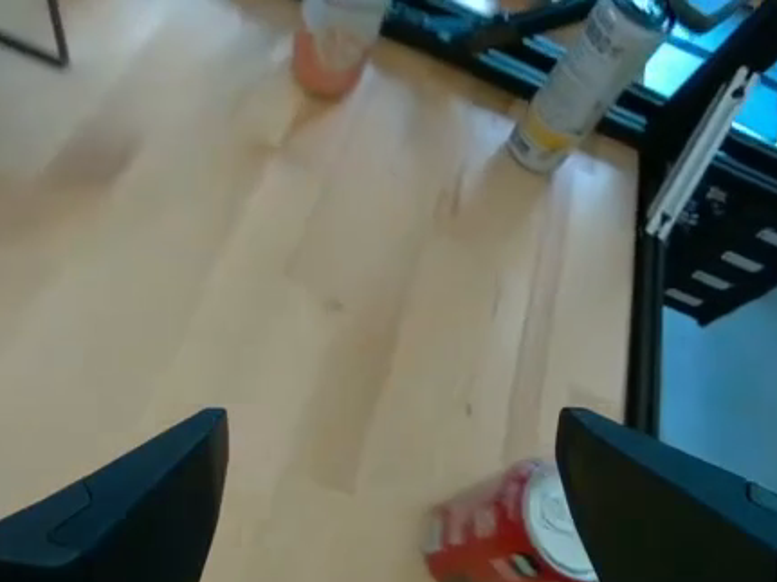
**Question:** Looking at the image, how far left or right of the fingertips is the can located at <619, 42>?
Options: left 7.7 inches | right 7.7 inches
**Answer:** right 7.7 inches

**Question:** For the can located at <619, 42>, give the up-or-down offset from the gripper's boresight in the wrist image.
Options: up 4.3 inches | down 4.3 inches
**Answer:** up 4.3 inches

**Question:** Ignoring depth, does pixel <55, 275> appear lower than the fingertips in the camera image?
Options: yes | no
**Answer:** no

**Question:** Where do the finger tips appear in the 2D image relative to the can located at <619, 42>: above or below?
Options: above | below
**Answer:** below

